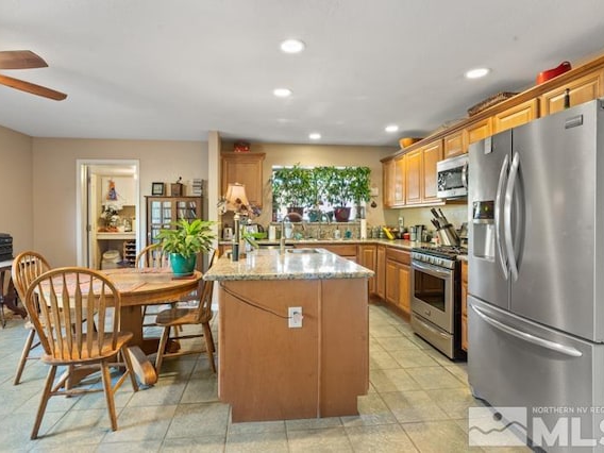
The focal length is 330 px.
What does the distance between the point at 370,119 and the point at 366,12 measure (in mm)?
2101

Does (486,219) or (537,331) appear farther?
(486,219)

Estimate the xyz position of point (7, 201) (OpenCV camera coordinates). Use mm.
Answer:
(-3849, -327, 4245)

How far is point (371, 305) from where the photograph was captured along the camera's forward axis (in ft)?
15.9

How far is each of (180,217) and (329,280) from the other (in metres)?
3.45

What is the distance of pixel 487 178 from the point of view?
6.92ft

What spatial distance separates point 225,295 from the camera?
1942mm

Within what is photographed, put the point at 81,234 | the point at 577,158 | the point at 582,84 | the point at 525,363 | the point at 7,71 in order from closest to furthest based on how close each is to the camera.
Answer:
the point at 577,158
the point at 525,363
the point at 582,84
the point at 7,71
the point at 81,234

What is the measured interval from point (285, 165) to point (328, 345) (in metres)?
3.66

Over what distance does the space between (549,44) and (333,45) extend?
1.43 metres

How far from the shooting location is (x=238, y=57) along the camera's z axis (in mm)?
2400

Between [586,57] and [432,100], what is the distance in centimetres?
116

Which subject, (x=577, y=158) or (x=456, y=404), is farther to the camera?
(x=456, y=404)

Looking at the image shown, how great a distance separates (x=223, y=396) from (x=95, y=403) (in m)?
0.95

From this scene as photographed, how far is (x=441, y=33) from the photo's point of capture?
6.95 ft

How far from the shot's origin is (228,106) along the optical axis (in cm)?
345

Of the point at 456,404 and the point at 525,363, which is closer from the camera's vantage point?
the point at 525,363

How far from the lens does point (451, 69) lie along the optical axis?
2.64 meters

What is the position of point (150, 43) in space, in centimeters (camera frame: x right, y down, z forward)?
(-101, -122, 218)

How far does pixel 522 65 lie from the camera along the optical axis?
2.56 metres

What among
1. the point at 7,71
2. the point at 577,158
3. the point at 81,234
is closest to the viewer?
the point at 577,158

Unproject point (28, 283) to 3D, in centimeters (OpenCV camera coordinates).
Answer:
(-212, 44, 252)

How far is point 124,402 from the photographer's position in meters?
2.18
